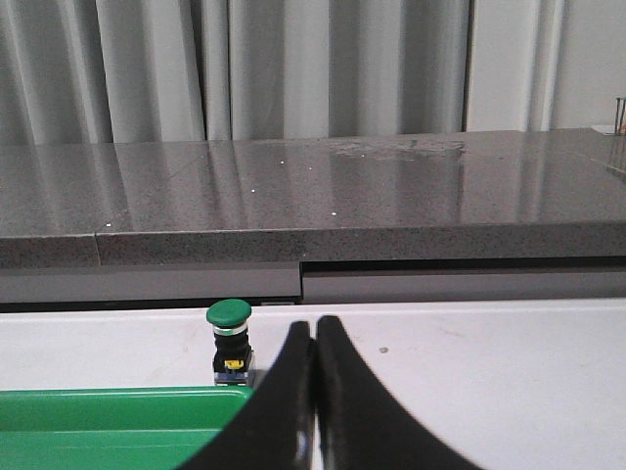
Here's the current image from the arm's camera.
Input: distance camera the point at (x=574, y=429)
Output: 14.7 inches
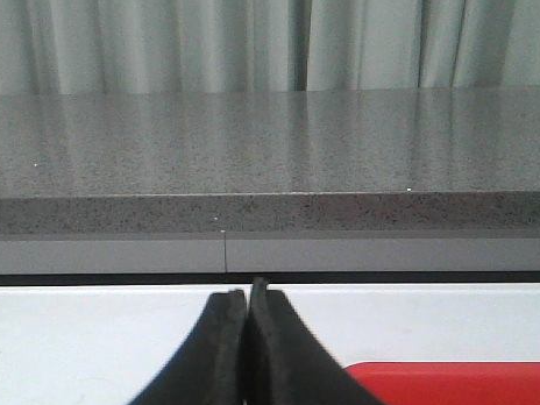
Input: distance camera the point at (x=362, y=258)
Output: 22.7 inches
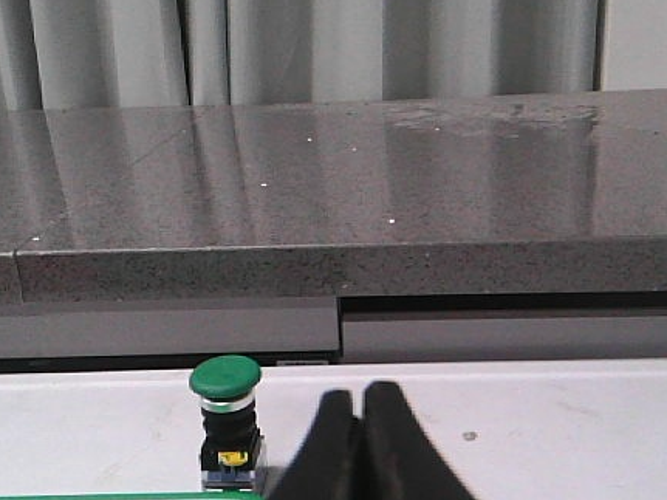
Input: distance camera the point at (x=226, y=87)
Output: 45.3 inches
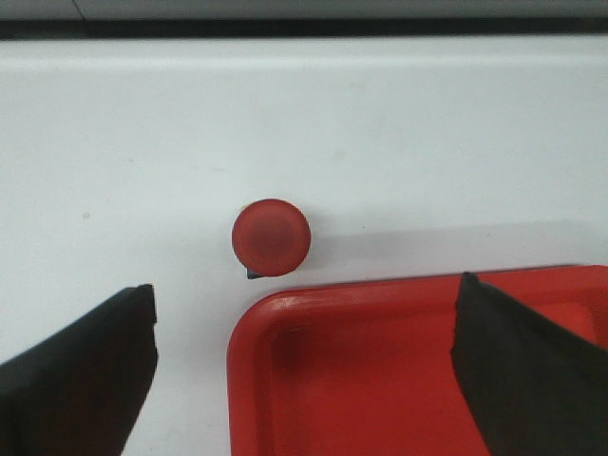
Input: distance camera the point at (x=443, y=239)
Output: 12.3 inches
